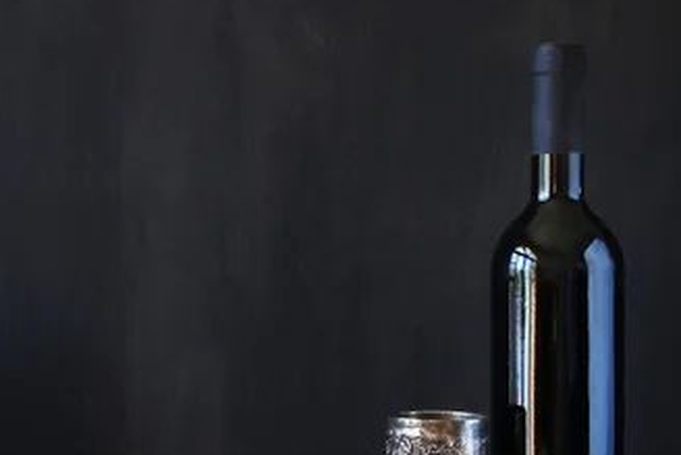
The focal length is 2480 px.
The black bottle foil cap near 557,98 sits 1.33 m from the camera.
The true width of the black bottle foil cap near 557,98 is 0.03 m.
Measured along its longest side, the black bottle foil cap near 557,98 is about 0.06 m.
